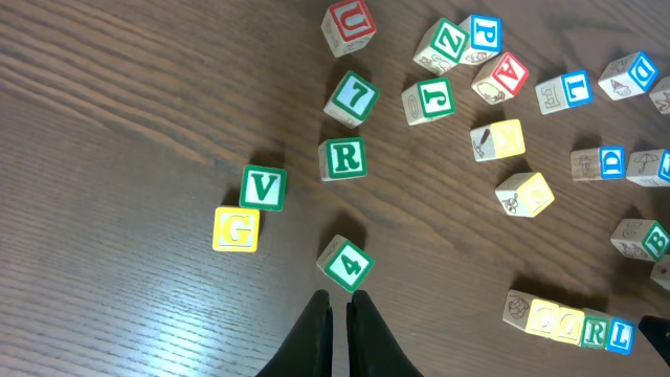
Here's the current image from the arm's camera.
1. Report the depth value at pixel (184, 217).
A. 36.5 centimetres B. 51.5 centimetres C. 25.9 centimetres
C
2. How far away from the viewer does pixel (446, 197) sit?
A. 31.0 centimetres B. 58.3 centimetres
A
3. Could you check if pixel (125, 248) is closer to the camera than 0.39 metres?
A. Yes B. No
A
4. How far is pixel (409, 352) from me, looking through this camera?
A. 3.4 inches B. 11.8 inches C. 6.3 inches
B
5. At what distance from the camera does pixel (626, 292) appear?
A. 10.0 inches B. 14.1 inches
B
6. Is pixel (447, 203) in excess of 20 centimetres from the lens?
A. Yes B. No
A
